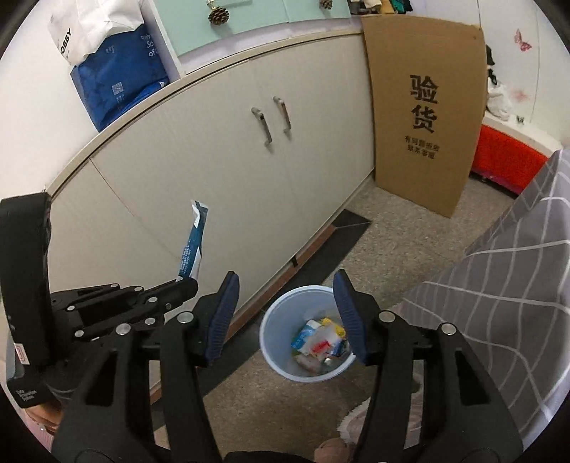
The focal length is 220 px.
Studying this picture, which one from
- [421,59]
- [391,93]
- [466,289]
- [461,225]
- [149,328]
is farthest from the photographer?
[461,225]

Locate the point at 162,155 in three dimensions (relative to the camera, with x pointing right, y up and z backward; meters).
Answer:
(-0.233, 0.120, -0.357)

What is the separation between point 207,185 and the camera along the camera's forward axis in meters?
0.46

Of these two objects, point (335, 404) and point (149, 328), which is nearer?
point (149, 328)

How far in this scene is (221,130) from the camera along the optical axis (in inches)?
16.66

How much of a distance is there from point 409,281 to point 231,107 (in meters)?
0.80

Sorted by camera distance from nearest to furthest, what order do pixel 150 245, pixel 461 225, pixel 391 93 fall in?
pixel 150 245 → pixel 391 93 → pixel 461 225

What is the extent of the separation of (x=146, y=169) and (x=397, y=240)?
0.89 m

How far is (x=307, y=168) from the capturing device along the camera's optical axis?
2.209 ft

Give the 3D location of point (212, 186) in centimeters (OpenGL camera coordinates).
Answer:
(-16.4, 7.3, -46.8)

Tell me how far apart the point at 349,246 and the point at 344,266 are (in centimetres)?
9.3

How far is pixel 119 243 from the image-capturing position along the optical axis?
350 mm

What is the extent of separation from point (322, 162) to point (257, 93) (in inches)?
13.49

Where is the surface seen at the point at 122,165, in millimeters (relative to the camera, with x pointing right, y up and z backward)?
(-293, 96, -305)

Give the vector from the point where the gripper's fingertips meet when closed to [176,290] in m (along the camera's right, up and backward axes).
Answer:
(-0.085, -0.018, -0.017)

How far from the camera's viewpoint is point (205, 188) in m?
0.46

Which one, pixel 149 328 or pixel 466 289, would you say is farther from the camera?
pixel 466 289

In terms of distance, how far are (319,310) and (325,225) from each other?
0.39m

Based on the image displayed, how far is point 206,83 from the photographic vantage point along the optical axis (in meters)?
0.35

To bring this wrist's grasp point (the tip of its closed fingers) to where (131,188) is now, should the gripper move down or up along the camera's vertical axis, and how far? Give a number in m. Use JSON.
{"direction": "up", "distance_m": 0.093}

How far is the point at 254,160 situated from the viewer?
52.0 centimetres

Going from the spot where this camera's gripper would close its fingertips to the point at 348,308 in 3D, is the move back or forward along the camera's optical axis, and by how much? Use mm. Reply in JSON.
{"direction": "back", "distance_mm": 36}

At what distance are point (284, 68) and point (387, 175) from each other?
0.72 metres

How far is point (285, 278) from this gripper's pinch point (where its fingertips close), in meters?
0.74

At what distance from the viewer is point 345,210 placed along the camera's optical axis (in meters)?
1.01

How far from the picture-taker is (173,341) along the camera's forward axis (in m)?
0.06

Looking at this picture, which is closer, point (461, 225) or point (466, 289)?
point (466, 289)
